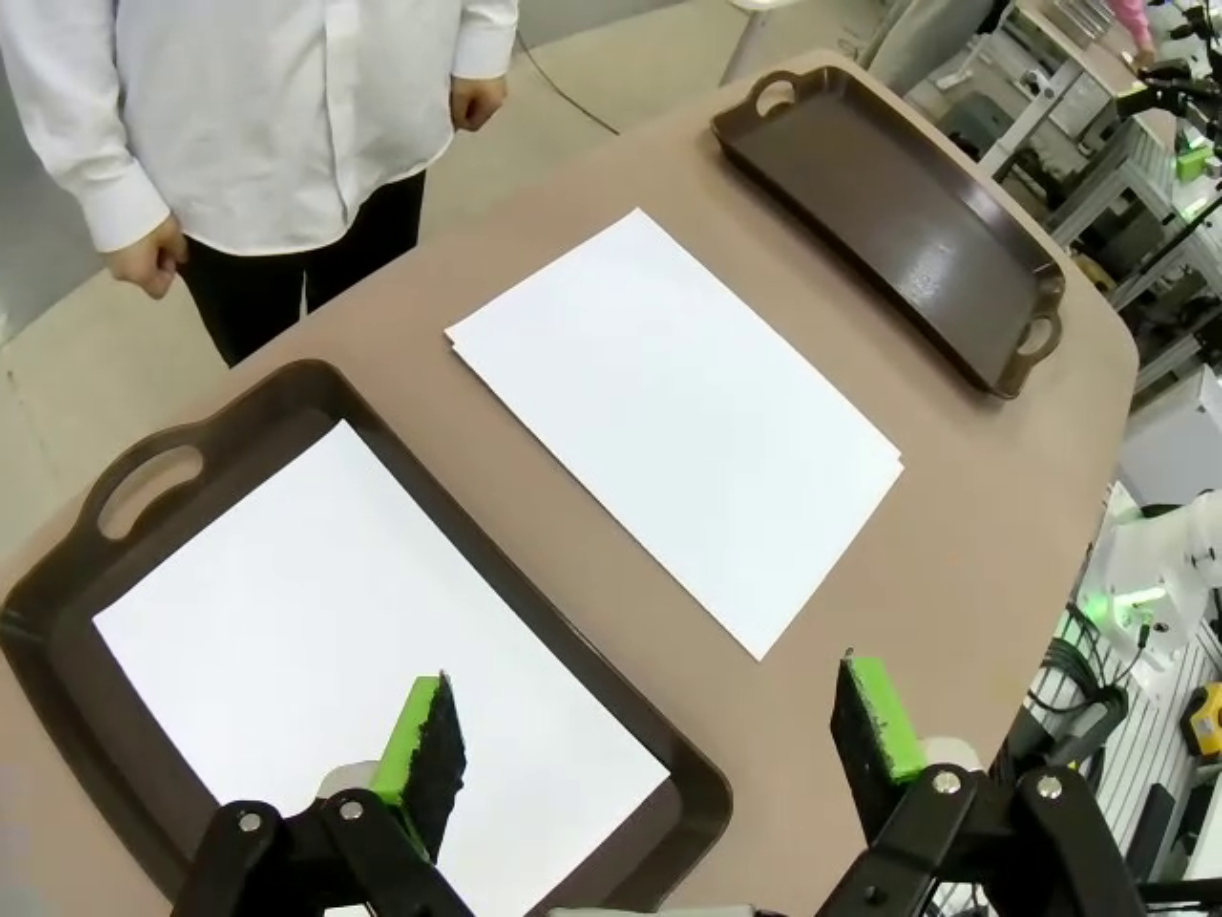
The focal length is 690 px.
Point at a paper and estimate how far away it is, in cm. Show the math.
Location: (745, 472)
Opposite edges: (543, 271), (834, 562)
Span in the image = √((834 − 543)² + (562 − 271)²) = 412 px
Actual span ≈ 30.7 cm
Depth = focal length × actual span / span in the image = 690 × 30.7 / 412 = 51.4 cm
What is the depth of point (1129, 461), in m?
1.662
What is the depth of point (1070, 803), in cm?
7.8
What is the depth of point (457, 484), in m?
0.430
